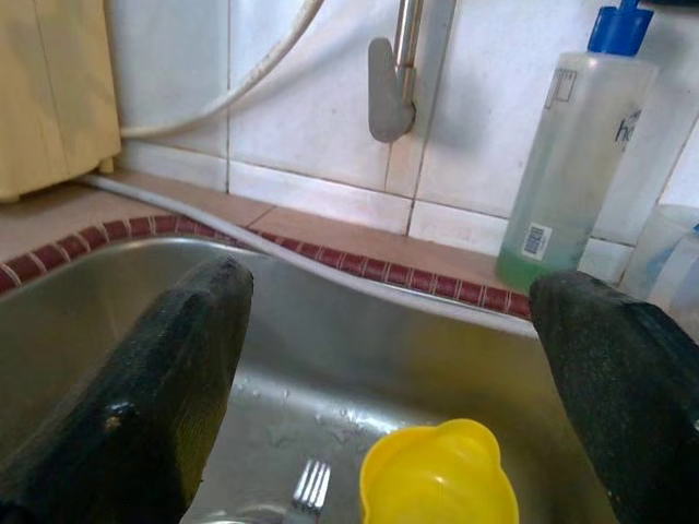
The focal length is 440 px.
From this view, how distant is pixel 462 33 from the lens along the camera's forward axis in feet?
1.136

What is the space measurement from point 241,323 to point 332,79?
1.109ft

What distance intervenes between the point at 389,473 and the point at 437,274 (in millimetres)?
157

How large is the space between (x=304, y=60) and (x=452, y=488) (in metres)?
0.369

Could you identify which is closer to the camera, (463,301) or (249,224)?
(463,301)

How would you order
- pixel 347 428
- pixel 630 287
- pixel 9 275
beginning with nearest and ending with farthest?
1. pixel 9 275
2. pixel 630 287
3. pixel 347 428

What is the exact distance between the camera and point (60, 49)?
0.346 metres

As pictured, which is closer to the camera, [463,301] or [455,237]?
[463,301]

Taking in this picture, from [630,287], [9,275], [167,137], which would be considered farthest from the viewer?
[167,137]

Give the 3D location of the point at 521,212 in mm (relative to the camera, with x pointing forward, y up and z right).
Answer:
(340, 33, 137)

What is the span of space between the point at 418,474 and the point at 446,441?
0.036 metres

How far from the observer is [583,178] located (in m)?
0.305

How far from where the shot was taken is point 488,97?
1.182 feet

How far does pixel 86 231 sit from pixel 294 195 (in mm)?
184

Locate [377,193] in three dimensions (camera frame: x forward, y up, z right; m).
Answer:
(0.414, 0.058, 0.028)

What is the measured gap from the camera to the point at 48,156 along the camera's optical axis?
352 mm

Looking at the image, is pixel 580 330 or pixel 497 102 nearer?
pixel 580 330

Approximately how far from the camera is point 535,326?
0.101 m

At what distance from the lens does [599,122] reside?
290 mm

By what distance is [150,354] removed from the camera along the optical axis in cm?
6.2

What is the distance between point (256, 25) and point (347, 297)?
10.04 inches

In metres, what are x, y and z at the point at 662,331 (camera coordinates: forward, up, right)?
(0.069, -0.012, 0.050)

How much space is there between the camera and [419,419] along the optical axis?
370mm
